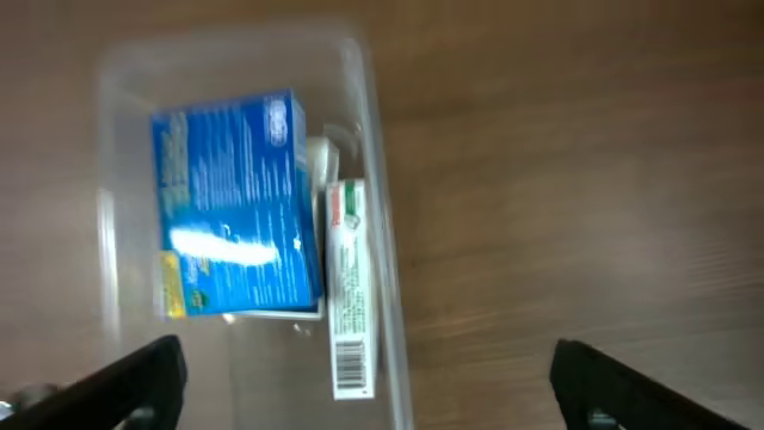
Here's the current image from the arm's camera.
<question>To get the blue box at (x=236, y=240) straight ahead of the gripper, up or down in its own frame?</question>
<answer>down</answer>
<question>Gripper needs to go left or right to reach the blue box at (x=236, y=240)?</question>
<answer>left</answer>
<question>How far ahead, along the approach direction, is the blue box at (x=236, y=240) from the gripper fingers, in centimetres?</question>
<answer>10.3</answer>
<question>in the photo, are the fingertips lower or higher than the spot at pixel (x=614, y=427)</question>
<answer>higher</answer>
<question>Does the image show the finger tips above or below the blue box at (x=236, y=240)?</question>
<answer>below</answer>
